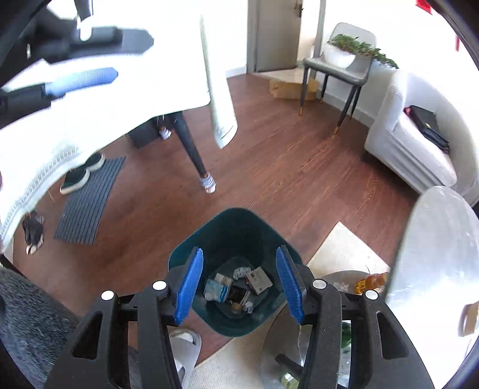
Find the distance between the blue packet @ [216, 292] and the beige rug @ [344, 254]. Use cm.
49.4
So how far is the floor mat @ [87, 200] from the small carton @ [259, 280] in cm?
95.9
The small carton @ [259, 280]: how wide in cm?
5.8
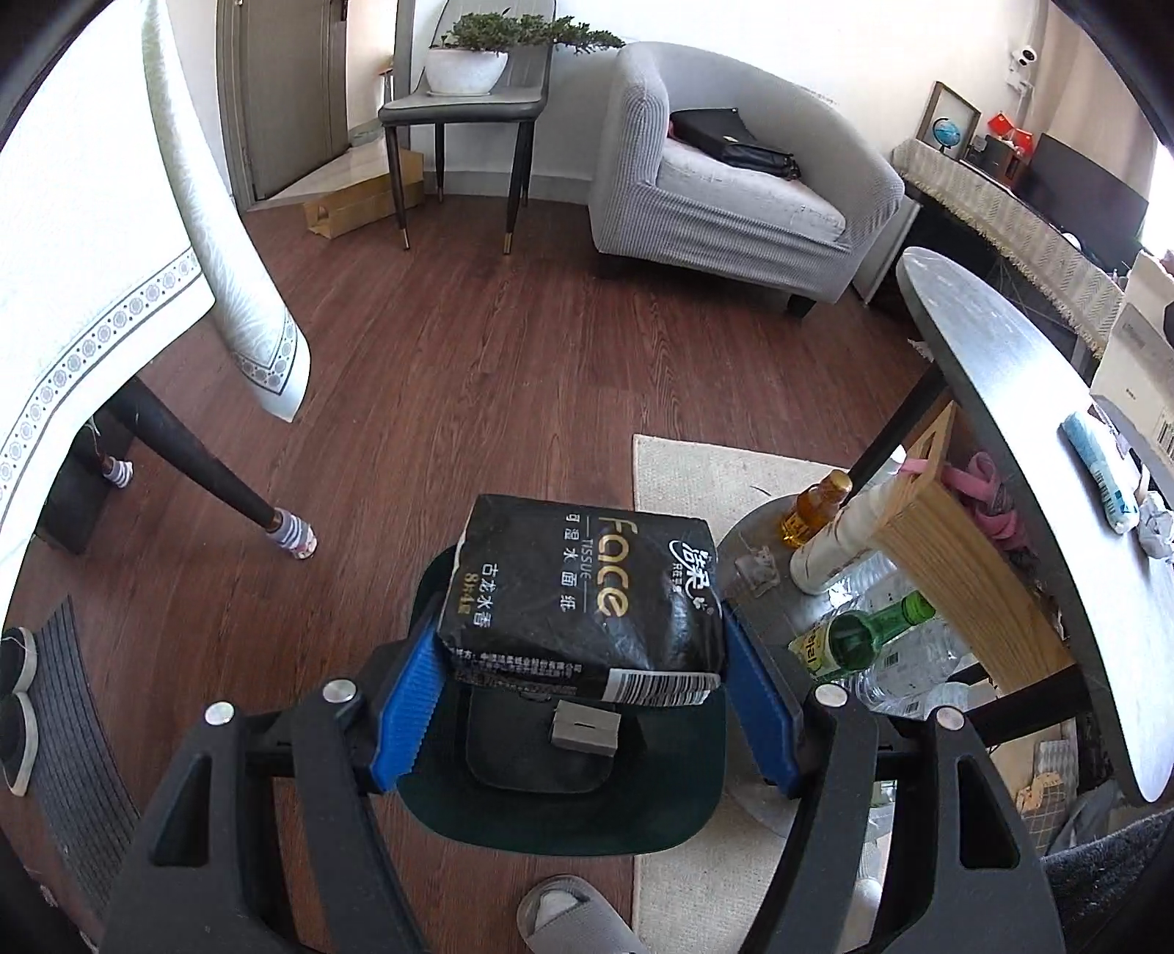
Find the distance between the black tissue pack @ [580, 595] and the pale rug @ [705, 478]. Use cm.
67.4
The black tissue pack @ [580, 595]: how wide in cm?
6.8
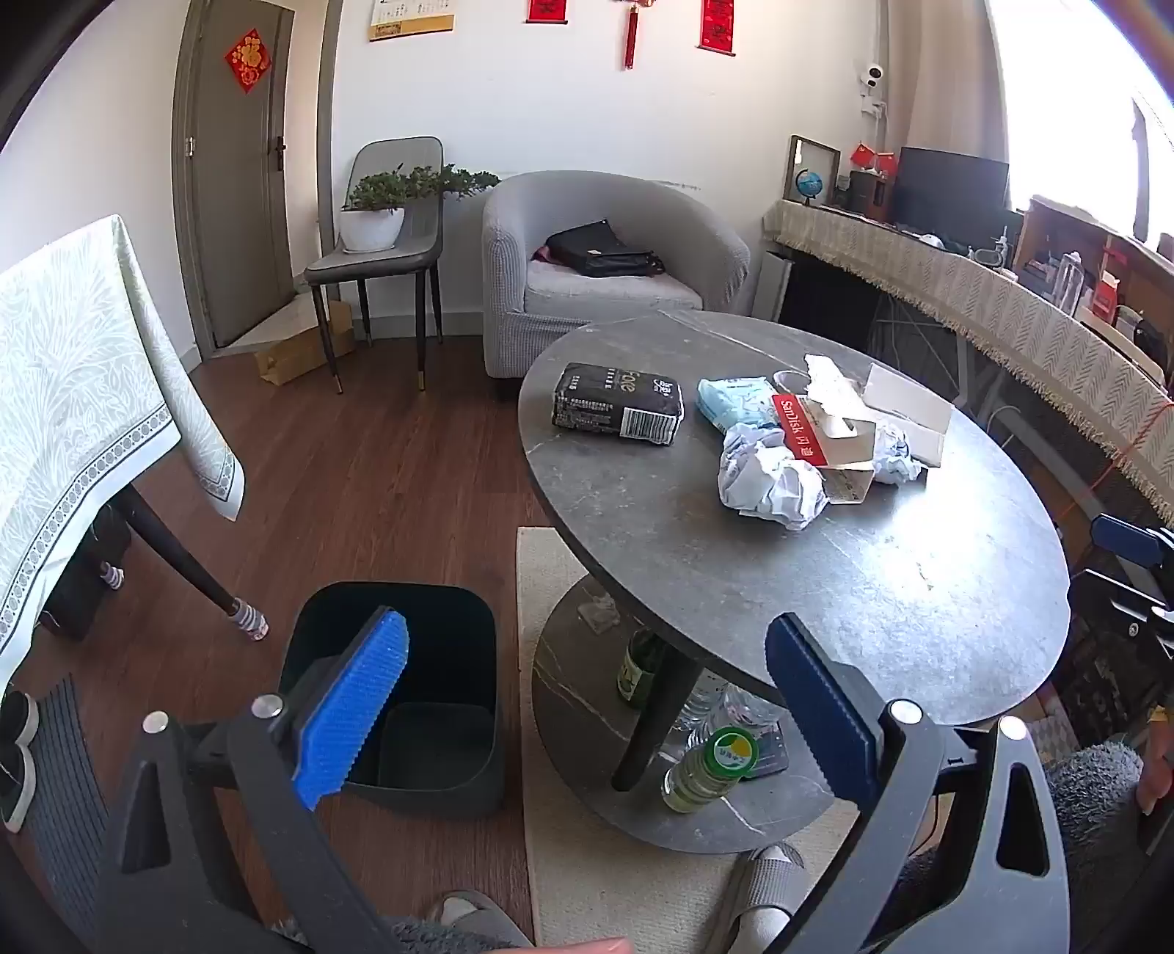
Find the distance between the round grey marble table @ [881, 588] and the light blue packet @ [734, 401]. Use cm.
14.6
